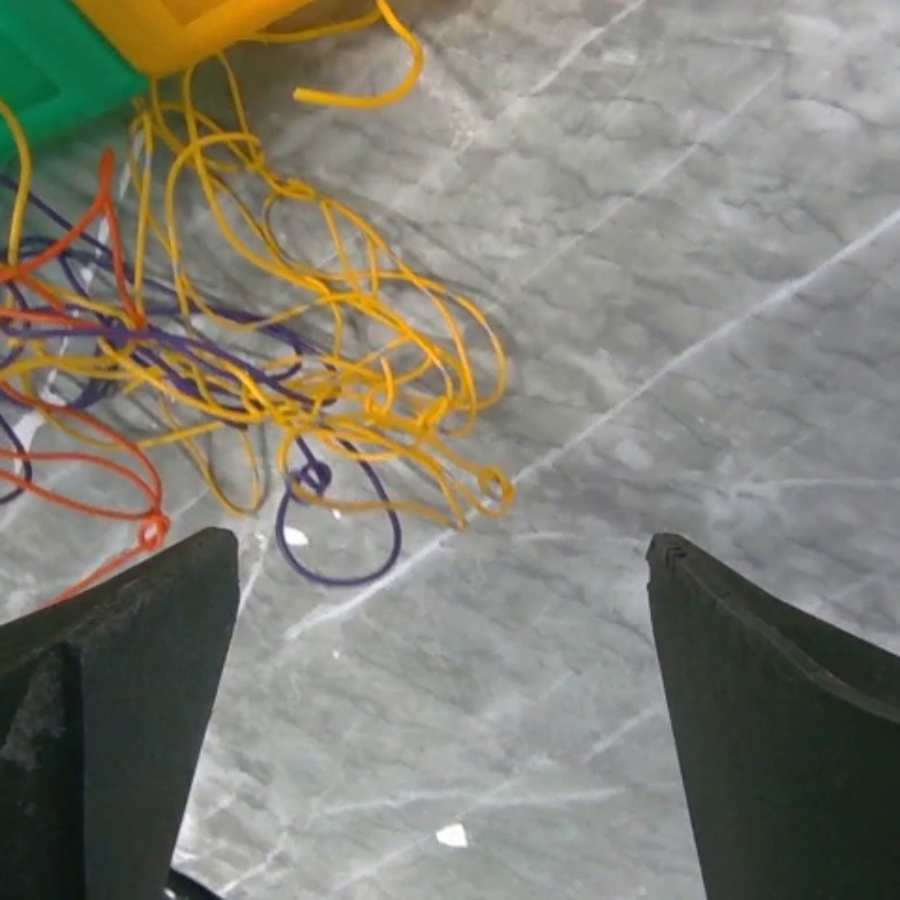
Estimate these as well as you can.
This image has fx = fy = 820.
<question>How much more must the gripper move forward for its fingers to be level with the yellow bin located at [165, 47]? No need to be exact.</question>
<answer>approximately 0.09 m</answer>
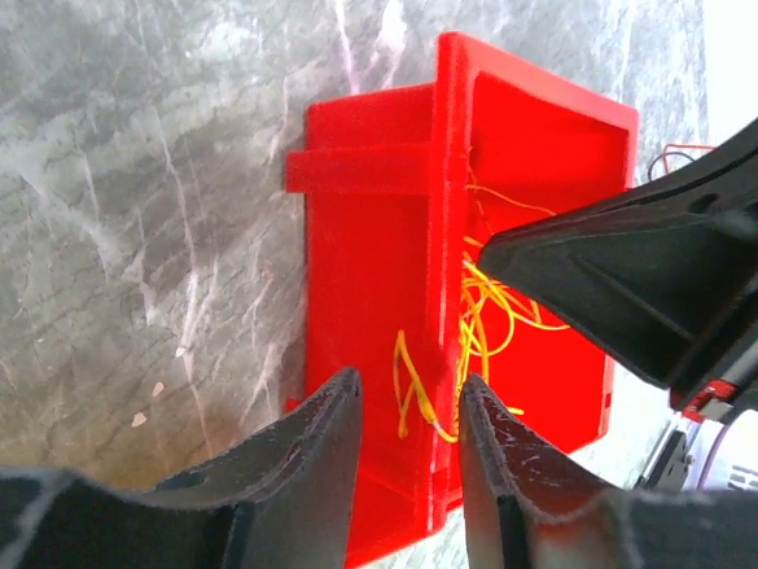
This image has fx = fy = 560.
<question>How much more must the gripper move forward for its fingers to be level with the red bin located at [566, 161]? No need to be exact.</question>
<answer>approximately 0.12 m</answer>
